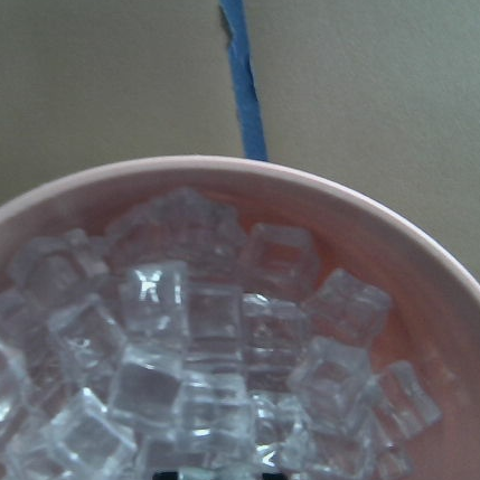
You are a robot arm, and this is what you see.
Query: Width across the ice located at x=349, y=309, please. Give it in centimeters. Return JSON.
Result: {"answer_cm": 2.7}
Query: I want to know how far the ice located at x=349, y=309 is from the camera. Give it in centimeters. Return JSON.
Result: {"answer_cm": 18.6}
